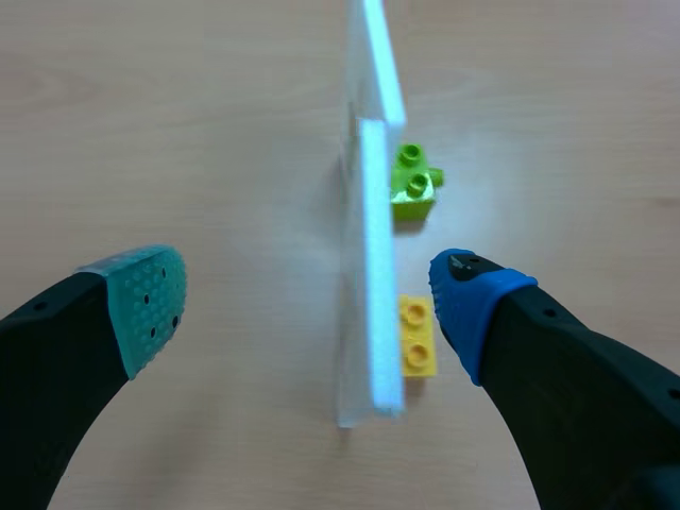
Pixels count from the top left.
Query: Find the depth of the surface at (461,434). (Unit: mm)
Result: 183 mm
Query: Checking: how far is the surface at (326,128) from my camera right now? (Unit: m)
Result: 0.239 m
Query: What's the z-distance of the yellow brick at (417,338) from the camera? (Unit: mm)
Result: 187 mm
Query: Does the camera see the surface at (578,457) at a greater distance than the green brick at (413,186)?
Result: nope
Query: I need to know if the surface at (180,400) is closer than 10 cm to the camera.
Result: nope
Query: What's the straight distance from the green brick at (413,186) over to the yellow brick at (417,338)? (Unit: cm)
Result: 7.2 cm
